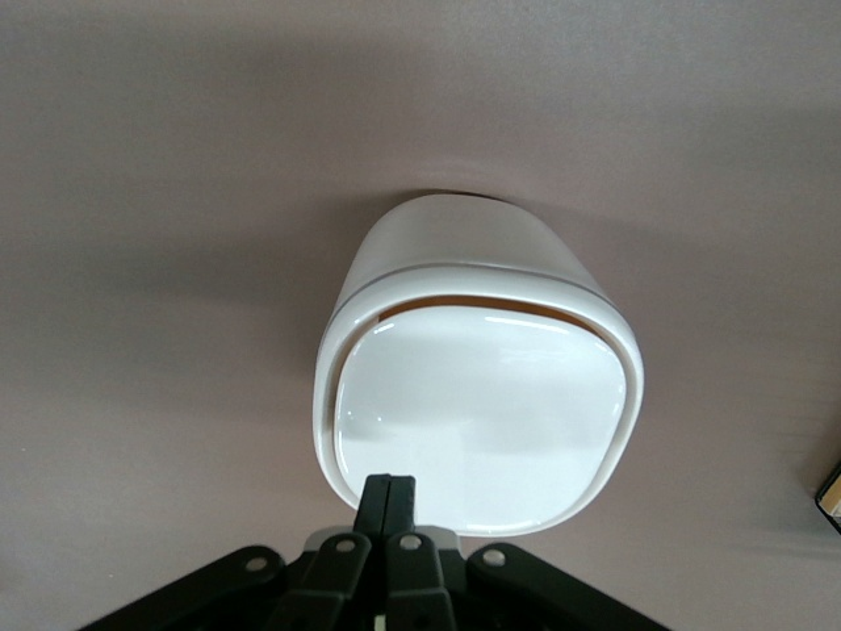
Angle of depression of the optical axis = 61 deg
